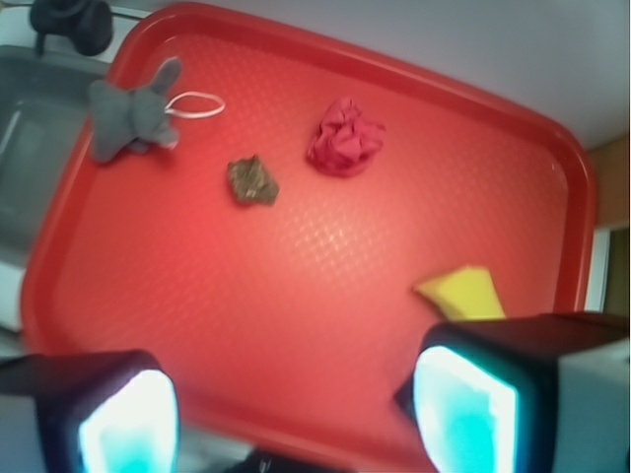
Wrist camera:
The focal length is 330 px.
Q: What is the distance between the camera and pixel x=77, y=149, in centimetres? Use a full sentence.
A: Measured from the camera, pixel x=77, y=149 is 23 cm away.
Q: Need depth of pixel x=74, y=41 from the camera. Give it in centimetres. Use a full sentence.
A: Pixel x=74, y=41 sits 24 cm from the camera.
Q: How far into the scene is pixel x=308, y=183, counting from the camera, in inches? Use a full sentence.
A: Pixel x=308, y=183 is at a depth of 10 in.
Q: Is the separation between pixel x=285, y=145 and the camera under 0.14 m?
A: No.
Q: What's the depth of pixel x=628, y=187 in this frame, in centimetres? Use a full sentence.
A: In camera coordinates, pixel x=628, y=187 has a depth of 23 cm.
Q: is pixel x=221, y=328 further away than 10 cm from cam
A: Yes.
